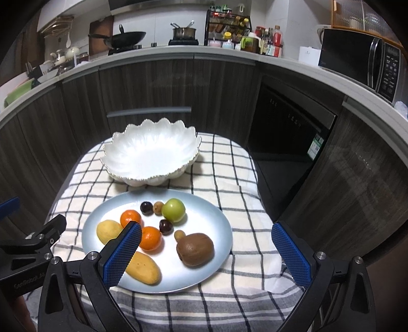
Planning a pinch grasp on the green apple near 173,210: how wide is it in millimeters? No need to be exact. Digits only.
45
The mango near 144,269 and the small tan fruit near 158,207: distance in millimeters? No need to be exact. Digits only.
138
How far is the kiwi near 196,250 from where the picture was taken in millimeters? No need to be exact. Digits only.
230
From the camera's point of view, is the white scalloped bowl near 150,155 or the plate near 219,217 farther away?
white scalloped bowl
